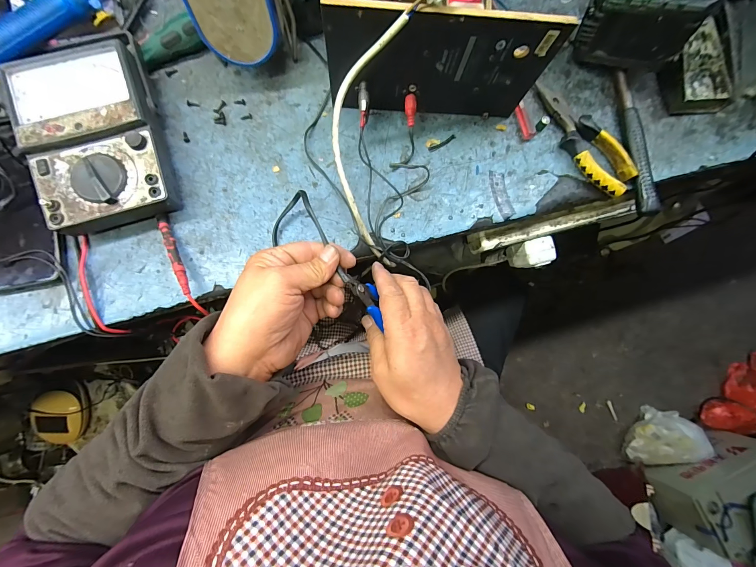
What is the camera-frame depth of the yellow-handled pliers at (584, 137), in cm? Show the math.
Opposite edges: (535, 84), (628, 188)
Physical size across the line of sight ≈ 16.0 cm
Size in pixels = √((628 − 535)² + (188 − 84)²) = 140 px
Focal length ≈ 320 px
Distance from the camera = focal length × physical size / size in pixels = 320 × 16.0 / 140 = 36.6 cm
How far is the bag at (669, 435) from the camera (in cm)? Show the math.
Opposite edges: (625, 436), (715, 455)
Physical size across the line of sight ≈ 29.3 cm
Size in pixels = √((715 − 625)² + (455 − 436)²) = 92 px
Distance from the camera = focal length × physical size / size in pixels = 320 × 29.3 / 92 = 101.9 cm
